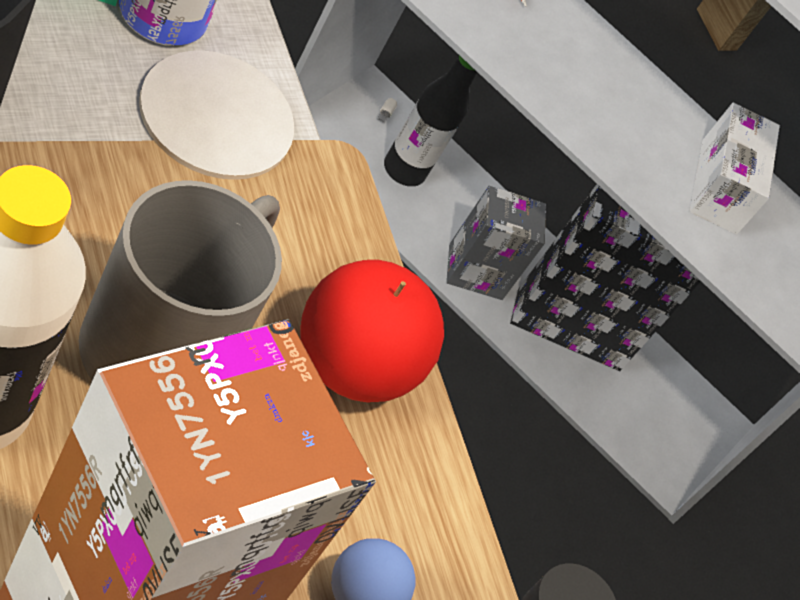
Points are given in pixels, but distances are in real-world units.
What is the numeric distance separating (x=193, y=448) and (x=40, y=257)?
0.148m

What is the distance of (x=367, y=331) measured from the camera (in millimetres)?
831

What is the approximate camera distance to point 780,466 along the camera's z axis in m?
2.163

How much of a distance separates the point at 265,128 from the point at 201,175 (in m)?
0.053

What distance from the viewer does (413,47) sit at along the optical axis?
2343mm

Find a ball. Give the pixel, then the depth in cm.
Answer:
(373,572), 78.3 cm

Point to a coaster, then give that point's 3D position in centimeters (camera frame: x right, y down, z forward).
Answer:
(216, 115), at (-10.3, -10.3, 95.0)

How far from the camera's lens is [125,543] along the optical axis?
601 millimetres

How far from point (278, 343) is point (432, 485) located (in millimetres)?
268

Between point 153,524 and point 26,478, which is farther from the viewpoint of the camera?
point 26,478

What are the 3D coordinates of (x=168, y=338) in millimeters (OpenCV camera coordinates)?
(-106, 18, 778)

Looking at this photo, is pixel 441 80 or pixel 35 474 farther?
pixel 441 80

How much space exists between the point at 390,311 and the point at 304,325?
0.156ft

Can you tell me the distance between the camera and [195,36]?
971 millimetres

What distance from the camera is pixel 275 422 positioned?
601 mm

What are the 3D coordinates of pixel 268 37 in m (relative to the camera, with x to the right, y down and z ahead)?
(-0.078, -0.156, 1.006)

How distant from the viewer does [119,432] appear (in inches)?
22.97

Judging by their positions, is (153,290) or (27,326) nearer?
(27,326)

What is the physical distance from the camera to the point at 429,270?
2117mm
